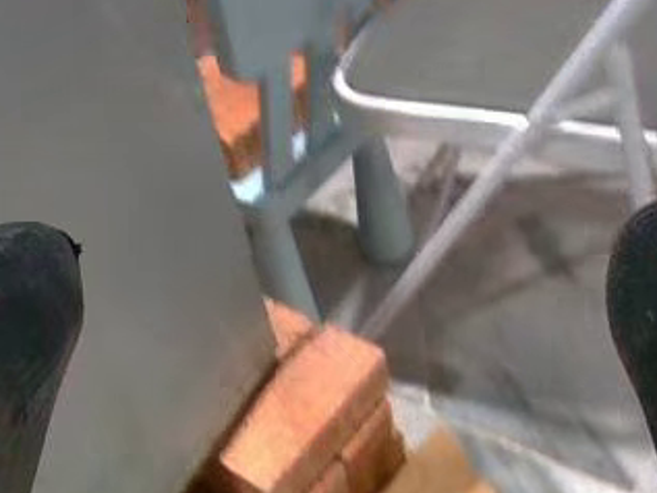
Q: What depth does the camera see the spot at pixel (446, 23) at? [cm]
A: around 95.2 centimeters
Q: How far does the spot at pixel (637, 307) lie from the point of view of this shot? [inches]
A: around 3.8 inches
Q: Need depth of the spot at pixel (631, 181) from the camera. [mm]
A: around 784 millimeters
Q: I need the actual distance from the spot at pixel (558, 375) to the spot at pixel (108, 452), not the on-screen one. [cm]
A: around 58.8 centimeters
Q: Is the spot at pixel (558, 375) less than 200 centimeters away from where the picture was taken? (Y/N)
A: Y
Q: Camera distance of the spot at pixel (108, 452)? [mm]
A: around 655 millimeters
